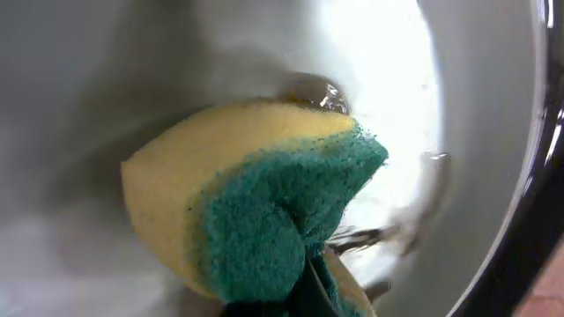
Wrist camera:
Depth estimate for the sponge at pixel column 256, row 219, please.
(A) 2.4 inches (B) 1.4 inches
(A) 2.4 inches
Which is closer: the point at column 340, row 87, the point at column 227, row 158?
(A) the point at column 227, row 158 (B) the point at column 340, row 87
(A) the point at column 227, row 158
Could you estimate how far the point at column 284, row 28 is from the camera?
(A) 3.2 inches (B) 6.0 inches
(A) 3.2 inches
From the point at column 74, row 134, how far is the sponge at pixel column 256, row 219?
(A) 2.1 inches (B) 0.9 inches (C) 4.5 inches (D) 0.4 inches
(A) 2.1 inches
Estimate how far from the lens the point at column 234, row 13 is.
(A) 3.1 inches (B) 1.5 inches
(A) 3.1 inches
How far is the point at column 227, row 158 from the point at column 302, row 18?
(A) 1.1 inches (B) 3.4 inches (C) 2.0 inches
(C) 2.0 inches
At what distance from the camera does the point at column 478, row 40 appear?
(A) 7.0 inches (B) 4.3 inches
(B) 4.3 inches
